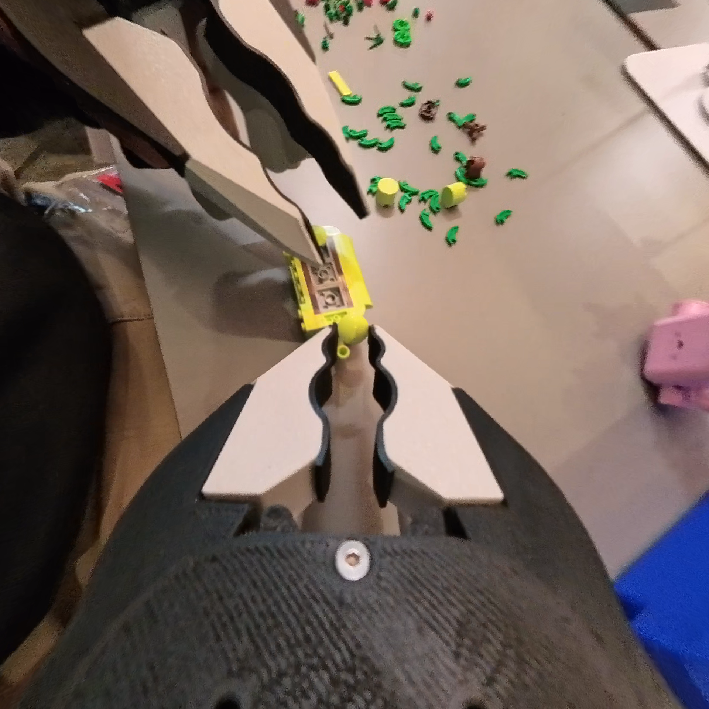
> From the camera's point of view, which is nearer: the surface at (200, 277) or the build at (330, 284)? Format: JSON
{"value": "build at (330, 284)"}
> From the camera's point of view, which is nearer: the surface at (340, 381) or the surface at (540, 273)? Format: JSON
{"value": "surface at (340, 381)"}
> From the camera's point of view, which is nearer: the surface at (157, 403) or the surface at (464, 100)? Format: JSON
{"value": "surface at (157, 403)"}
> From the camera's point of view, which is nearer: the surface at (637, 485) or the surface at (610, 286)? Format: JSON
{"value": "surface at (637, 485)"}
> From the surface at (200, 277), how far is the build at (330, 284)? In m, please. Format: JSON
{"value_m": 0.10}
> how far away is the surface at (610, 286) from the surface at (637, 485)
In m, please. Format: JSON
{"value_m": 0.15}
